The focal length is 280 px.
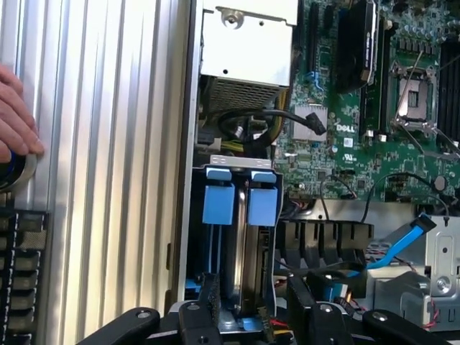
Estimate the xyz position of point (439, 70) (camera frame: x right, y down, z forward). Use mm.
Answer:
(301, -151, 399)

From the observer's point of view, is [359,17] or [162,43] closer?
[359,17]

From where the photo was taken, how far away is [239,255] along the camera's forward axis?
0.207 m

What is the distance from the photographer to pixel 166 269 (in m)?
0.324

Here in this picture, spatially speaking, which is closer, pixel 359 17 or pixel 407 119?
pixel 359 17

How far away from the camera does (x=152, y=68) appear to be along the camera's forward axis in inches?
13.57

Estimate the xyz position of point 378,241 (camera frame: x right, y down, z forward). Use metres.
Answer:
(0.211, 0.093, 0.395)

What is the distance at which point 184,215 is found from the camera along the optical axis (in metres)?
0.177

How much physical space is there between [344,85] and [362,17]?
7.1 centimetres

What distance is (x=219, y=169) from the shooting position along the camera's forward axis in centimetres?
19.4

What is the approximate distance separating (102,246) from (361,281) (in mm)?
287

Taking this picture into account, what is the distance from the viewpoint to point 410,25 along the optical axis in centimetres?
38.9

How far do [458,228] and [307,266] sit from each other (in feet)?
0.603

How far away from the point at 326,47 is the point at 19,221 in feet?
1.350

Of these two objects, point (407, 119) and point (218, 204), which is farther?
point (407, 119)

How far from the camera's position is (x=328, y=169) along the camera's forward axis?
0.365m

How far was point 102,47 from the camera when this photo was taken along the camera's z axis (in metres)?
0.333
